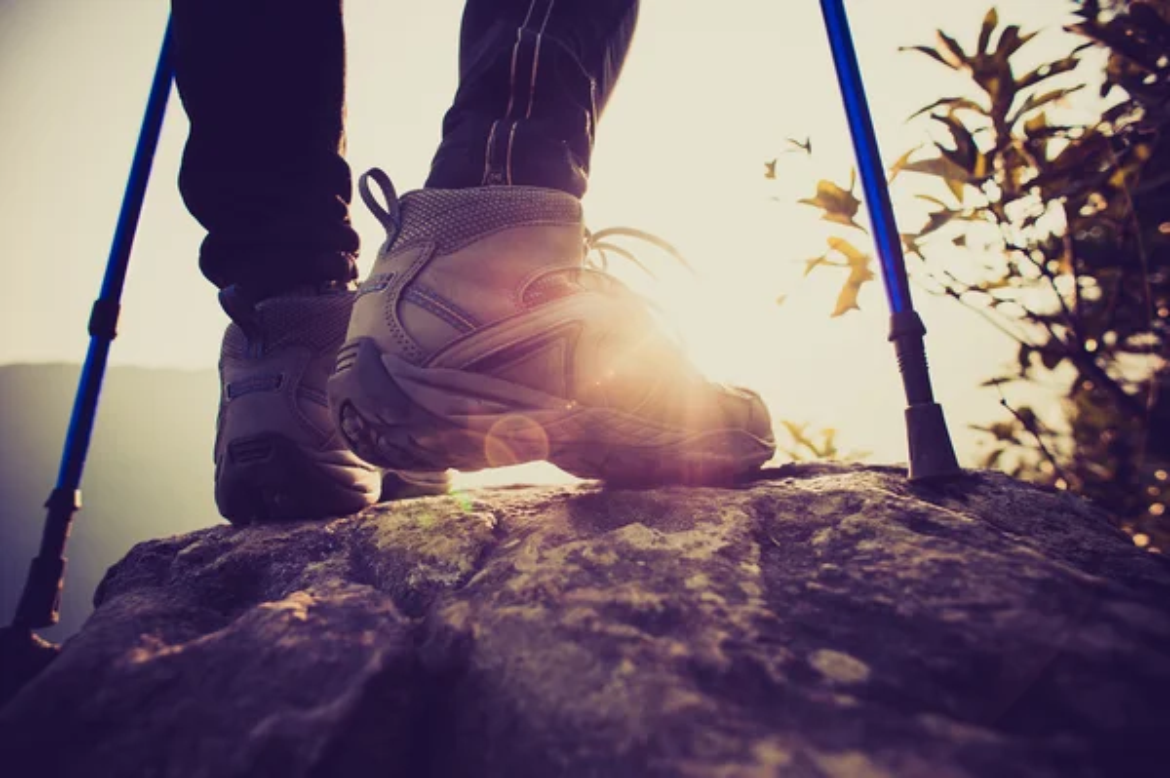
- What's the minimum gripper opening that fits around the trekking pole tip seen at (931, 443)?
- roughly 2.4 cm
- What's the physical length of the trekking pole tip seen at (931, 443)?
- 4.6 cm, roughly.
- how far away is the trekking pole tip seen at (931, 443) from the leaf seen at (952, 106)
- Looks like 30.4 cm.
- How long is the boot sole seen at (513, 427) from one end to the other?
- It's 27.0 cm long.
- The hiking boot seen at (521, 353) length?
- Estimated 28.5 cm.
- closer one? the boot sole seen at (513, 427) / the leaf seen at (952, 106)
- The boot sole, it seems.
